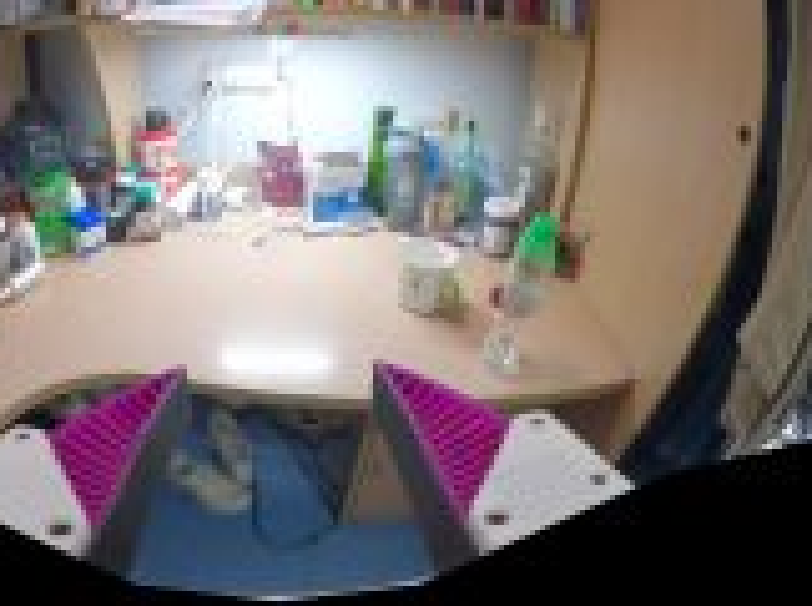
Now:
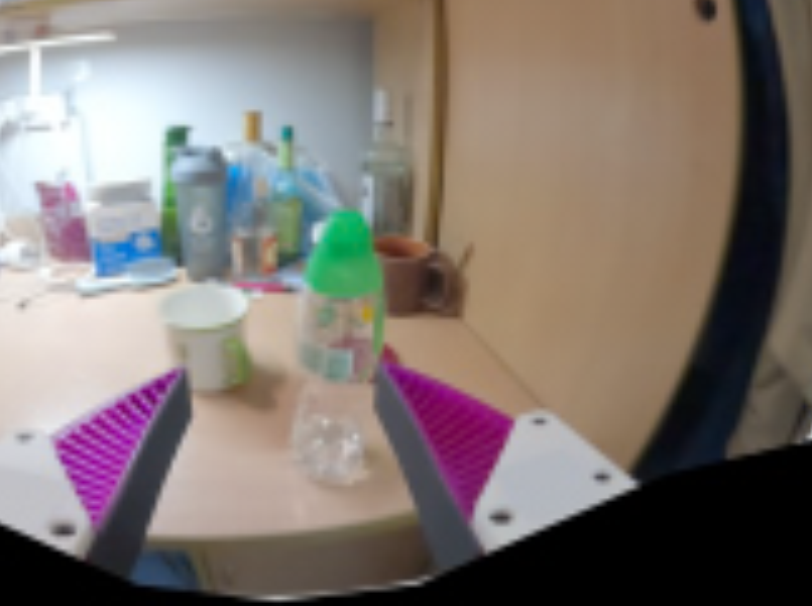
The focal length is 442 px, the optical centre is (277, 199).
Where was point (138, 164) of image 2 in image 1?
[338, 130]
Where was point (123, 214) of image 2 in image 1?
[340, 175]
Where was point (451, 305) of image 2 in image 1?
[571, 271]
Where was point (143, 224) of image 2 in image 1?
[354, 184]
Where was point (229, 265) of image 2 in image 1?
[419, 220]
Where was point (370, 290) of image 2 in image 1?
[549, 258]
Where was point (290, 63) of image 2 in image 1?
[465, 57]
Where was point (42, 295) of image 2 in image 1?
[274, 235]
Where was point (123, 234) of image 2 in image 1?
[338, 190]
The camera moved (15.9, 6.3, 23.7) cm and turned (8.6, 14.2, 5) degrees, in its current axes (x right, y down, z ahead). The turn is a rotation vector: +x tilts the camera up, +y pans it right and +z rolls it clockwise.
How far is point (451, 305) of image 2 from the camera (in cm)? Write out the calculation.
Same point in image 1: (571, 271)
Lens distortion: too large to triangulate
Depth ≈ 60.2 cm
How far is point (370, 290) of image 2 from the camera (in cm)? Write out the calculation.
Same point in image 1: (549, 258)
Lens distortion: too large to triangulate
Depth ≈ 27.5 cm
